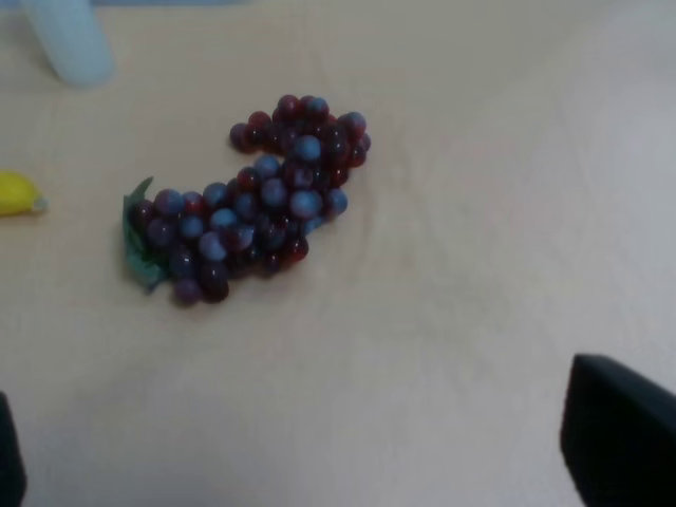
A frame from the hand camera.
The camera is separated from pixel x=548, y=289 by 17 inches.
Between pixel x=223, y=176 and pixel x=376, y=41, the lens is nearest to pixel x=223, y=176.
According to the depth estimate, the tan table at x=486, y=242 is 18 inches from the camera.
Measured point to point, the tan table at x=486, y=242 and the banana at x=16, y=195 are 13 inches apart.
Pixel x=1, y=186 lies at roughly 18 inches from the camera.
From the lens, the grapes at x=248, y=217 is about 16 inches away.
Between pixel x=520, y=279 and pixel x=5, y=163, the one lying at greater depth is pixel x=5, y=163.
